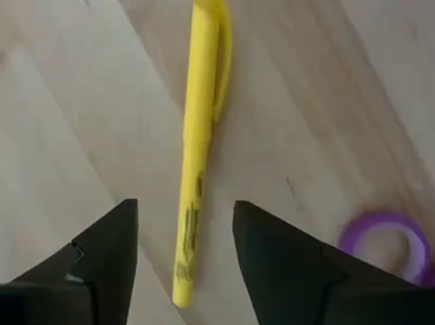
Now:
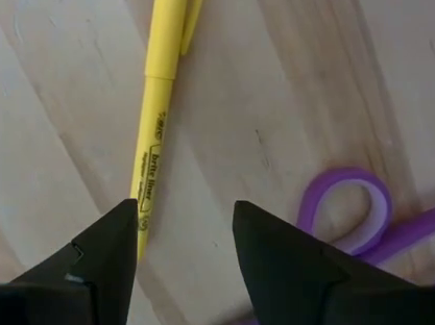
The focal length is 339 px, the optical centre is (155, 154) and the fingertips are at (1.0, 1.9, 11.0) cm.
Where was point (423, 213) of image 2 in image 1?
out of view
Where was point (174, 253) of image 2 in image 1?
[219, 300]
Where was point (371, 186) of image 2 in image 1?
[407, 230]
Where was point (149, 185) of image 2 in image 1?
[192, 237]
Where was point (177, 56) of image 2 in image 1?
[211, 122]
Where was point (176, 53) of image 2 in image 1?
[209, 119]
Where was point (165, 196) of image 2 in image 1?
[207, 247]
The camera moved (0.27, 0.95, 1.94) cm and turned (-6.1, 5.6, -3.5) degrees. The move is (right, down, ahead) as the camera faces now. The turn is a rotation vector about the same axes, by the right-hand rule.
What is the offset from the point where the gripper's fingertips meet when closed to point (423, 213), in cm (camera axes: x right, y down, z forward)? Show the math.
Match in image 1: out of view, so can't triangulate
Depth by eye ≈ 15.2 cm
Right of the camera ≈ 12.2 cm
Down from the camera ≈ 2.6 cm
From the fingertips = (right, down, depth) − fingertips = (12.2, 2.6, 15.2) − (1.0, 1.9, 11.0) = (11.2, 0.7, 4.2) cm
Between the fingers? no
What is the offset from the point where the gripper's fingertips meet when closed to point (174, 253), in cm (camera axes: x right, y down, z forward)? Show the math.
Match in image 1: (219, 300)
Lens distortion: small
Without the rotation = (219, 300) rotated by (6.1, -5.6, 3.5) degrees = (176, 260)
Shift in y = 260 − 253 = 7 px, too small to triangulate
Depth by eye ≈ 16.3 cm
Right of the camera = (x − centre x) × depth ÷ focal length = (174 − 155) × 16.3 ÷ 339 = 0.9 cm
Down from the camera = (y − centre y) × depth ÷ focal length = (253 − 154) × 16.3 ÷ 339 = 4.8 cm
From the fingertips = (right, down, depth) − fingertips = (0.9, 4.8, 16.3) − (1.0, 1.9, 11.0) = (-0.1, 2.9, 5.3) cm
Between the fingers? no
